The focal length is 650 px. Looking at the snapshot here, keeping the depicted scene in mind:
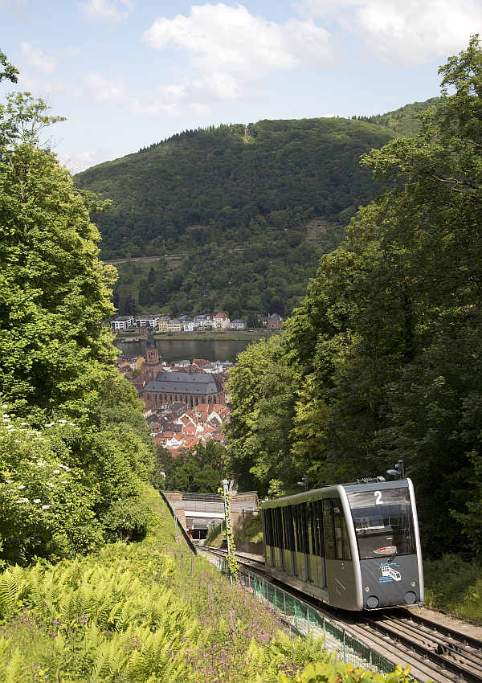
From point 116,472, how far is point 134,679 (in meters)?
17.5

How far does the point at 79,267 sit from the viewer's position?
922 inches

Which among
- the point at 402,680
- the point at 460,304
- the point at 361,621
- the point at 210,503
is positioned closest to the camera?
the point at 402,680

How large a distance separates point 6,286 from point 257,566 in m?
18.9

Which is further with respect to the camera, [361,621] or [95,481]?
[95,481]

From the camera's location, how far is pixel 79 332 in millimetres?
21172

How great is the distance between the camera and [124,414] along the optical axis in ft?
158

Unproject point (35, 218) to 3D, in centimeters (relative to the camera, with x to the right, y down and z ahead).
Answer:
(-668, -399, 2102)

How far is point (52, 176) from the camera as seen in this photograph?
2628 centimetres

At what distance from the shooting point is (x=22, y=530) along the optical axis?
45.6 feet

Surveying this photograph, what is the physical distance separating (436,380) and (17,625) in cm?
1304

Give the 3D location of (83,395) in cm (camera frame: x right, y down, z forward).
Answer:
(-514, 177, 2103)

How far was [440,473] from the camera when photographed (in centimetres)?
1959

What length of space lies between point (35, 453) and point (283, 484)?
1041 inches

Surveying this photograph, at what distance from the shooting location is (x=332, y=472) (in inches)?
1075

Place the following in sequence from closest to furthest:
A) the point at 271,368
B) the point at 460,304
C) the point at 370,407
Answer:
1. the point at 460,304
2. the point at 370,407
3. the point at 271,368

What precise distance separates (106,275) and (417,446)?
77.3 feet

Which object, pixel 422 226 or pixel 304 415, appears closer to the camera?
pixel 422 226

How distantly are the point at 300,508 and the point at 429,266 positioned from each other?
8286mm

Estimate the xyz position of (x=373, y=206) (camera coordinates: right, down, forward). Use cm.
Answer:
(594, -601, 2884)

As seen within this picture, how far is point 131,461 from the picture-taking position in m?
33.0

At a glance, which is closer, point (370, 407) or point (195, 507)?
point (370, 407)

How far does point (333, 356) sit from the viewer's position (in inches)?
1101
